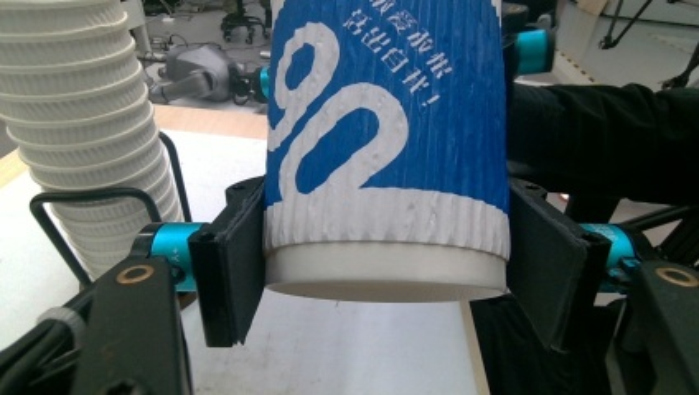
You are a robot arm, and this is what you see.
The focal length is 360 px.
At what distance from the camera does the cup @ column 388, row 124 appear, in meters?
0.076 meters from the camera.
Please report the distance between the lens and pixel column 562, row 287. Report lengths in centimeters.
Depth: 7.7 centimeters.
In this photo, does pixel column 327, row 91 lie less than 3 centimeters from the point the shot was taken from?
Nope
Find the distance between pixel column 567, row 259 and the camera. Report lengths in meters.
I'd estimate 0.075 meters.
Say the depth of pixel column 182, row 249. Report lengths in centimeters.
Approximately 8.2 centimeters.
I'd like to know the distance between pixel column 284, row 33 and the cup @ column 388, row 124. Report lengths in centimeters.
3.8 centimeters
